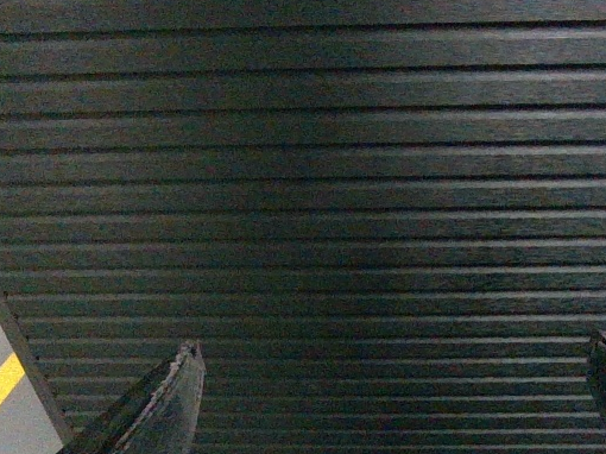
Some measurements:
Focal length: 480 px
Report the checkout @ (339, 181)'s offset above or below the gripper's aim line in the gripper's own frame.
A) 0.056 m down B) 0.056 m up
A
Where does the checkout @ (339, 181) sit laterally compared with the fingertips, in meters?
0.014 m left
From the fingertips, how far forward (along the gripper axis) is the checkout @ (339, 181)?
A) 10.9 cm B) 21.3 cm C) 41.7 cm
B
